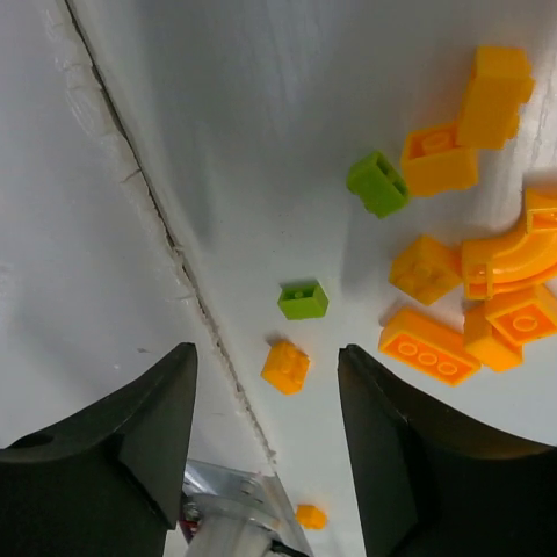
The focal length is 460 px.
[request] If this photo is mirrored horizontally, which side of the green lego at 374,180 will the square orange lego at 526,316 be on, right or left?
(A) left
(B) right
[reply] A
[request] If the square orange lego at 526,316 were slid straight toward the green lego at 374,180, would it move right or left across the image?
(A) left
(B) right
[reply] A
